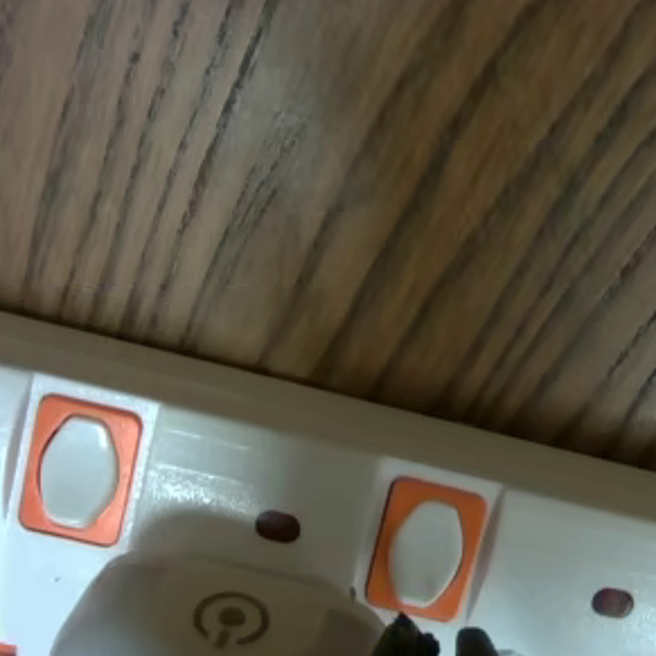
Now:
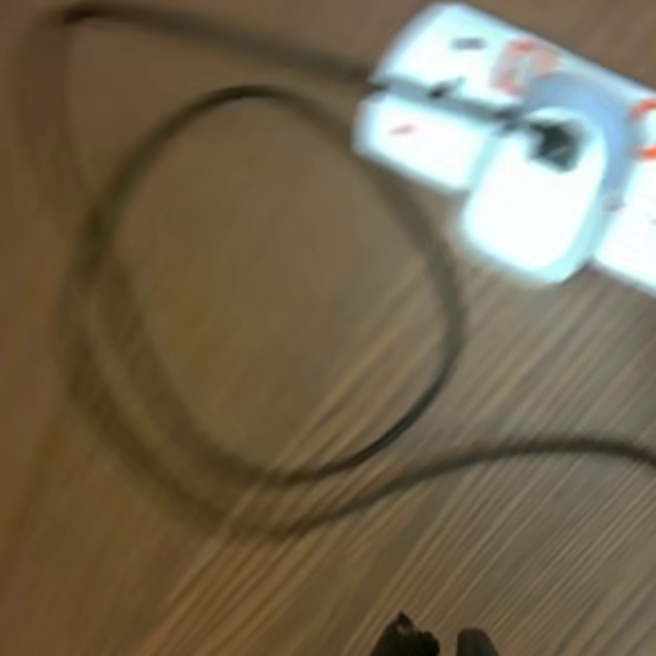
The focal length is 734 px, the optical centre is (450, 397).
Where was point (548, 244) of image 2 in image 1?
out of view
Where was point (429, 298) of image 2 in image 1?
out of view
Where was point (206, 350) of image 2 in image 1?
out of view
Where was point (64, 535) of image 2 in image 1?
out of view
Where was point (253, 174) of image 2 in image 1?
out of view
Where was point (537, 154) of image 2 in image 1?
out of view
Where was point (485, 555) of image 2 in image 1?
out of view
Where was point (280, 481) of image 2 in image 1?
out of view
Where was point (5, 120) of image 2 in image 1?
out of view
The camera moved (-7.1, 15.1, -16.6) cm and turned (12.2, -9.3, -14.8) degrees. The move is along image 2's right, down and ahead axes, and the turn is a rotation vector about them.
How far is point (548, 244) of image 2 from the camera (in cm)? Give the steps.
Match in image 1: out of view, so can't triangulate
Depth ≈ 26.2 cm
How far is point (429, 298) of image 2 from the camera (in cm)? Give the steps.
Match in image 1: out of view, so can't triangulate
Depth ≈ 33.4 cm
